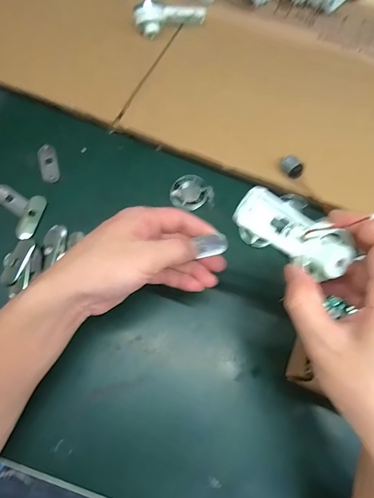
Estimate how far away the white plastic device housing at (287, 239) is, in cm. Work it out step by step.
Endpoints: (242, 197), (348, 267)
Physical size ≈ 8.3 cm
Size in the image = √((348 − 242)² + (267 − 197)²) = 127 px
Focal length ≈ 340 px
Distance from the camera = focal length × physical size ÷ size in the image = 340 × 8.3 ÷ 127 = 22.2 cm
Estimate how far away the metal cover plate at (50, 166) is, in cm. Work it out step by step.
Endpoints: (45, 144), (52, 183)
Physical size ≈ 4.6 cm
Size in the image = √((52 − 45)² + (183 − 144)²) = 40 px
Distance from the camera = focal length × physical size ÷ size in the image = 340 × 4.6 ÷ 40 = 39.1 cm
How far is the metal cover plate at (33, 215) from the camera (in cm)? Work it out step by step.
Endpoints: (40, 195), (19, 240)
Physical size ≈ 5.2 cm
Size in the image = √((40 − 19)² + (240 − 195)²) = 50 px
Distance from the camera = focal length × physical size ÷ size in the image = 340 × 5.2 ÷ 50 = 35.4 cm
